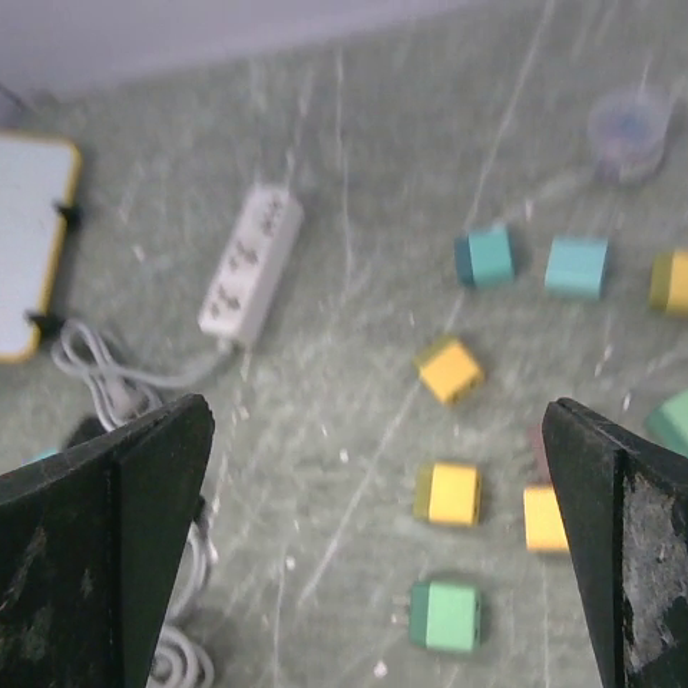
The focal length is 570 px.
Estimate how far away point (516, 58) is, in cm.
56.1
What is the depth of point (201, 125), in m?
0.69
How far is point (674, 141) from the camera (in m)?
0.47
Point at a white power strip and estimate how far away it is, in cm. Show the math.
Location: (240, 294)
Opposite edges: (223, 338), (280, 188)
Size in pixels = sqrt((280 - 223)^2 + (338 - 188)^2) = 160 px
Actual size ≈ 16.1 cm
Depth = focal length * actual size / size in pixels = 570 * 16.1 / 160 = 57.4 cm
